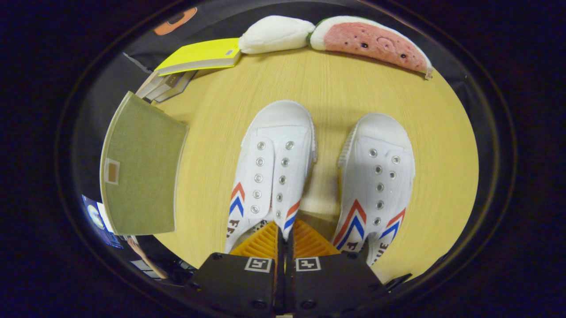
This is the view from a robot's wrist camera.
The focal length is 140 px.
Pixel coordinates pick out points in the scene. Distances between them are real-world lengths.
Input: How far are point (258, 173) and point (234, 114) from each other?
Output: The distance is about 15 cm.
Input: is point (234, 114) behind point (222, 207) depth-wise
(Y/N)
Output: Y
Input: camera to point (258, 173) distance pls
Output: It's roughly 14 cm from the lens.
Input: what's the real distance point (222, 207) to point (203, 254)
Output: Looks like 14 cm.
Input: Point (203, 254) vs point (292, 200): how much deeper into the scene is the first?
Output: Depth difference is 5 cm.
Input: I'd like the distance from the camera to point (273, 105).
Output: About 16 cm.
